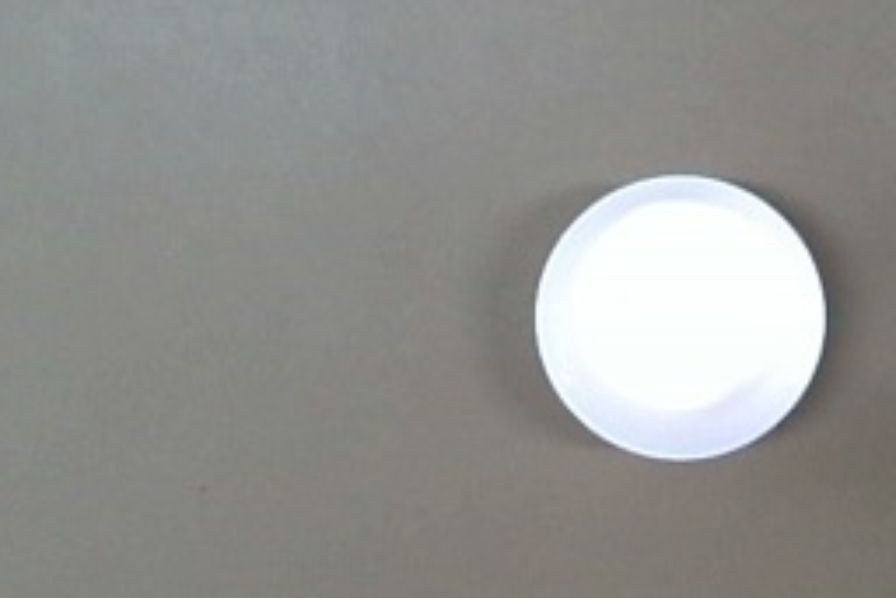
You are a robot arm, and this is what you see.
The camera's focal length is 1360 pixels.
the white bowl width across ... 13 cm
